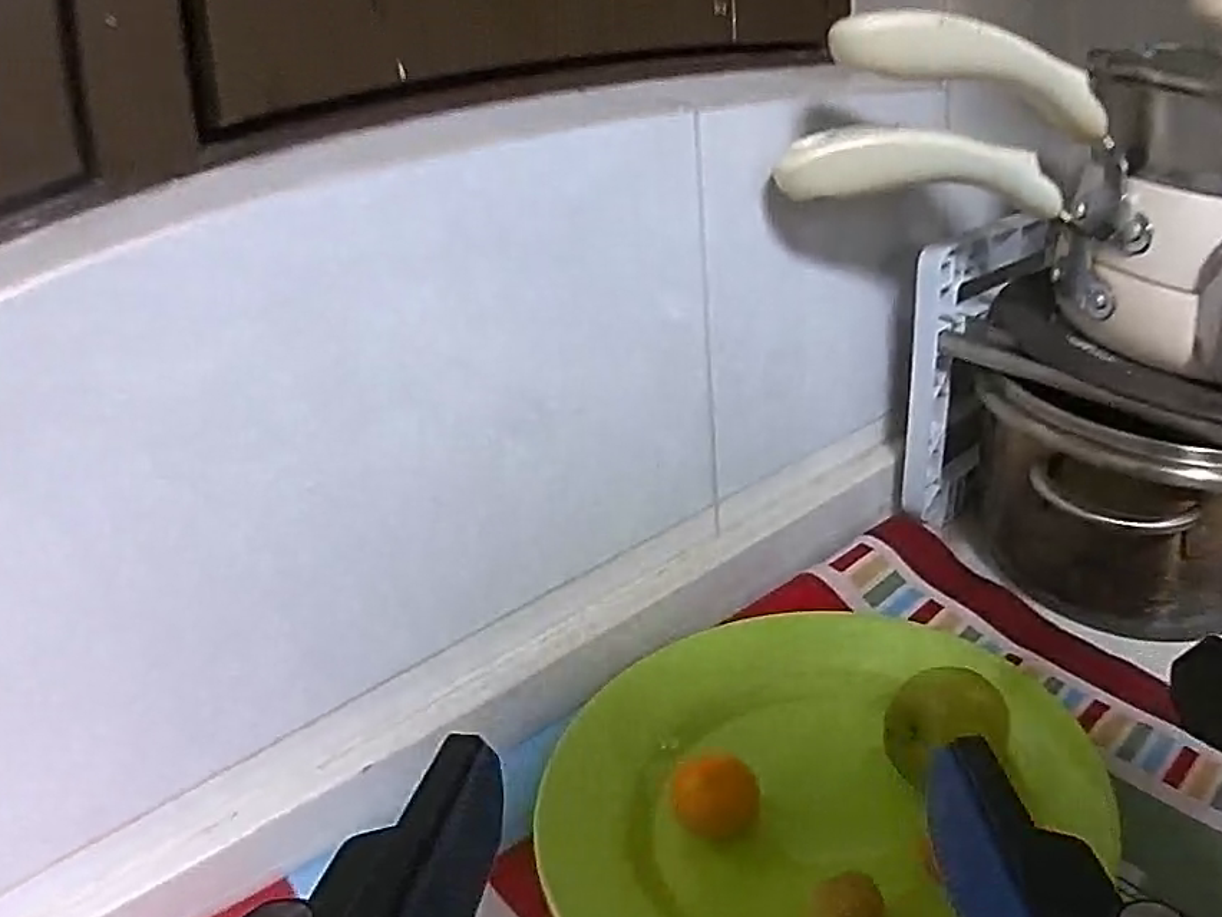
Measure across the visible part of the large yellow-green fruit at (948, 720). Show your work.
Actual span: about 5.0 cm
Edge pixels: (885, 748), (1003, 696)
Apparent span = sqrt((1003 - 885)^2 + (748 - 696)^2) = 129 px
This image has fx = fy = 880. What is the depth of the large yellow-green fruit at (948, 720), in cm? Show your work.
Distance = focal length * actual span / apparent span = 880 * 5.0 / 129 = 34.1 cm
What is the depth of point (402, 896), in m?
0.08
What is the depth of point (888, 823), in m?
0.33
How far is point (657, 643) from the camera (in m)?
0.40
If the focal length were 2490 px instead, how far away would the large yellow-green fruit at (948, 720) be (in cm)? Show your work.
Distance = focal length * actual span / apparent span = 2490 * 5.0 / 129 = 96.5 cm
